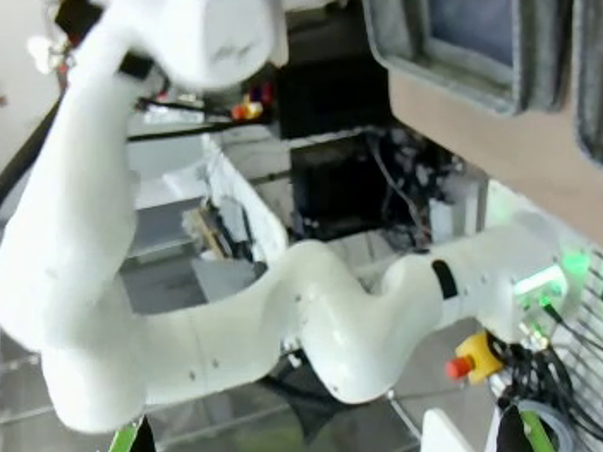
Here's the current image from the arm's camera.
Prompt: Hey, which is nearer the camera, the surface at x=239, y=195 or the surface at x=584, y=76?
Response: the surface at x=584, y=76

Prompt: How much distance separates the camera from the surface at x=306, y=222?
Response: about 2.93 m

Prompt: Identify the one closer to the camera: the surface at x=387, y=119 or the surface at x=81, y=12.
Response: the surface at x=387, y=119

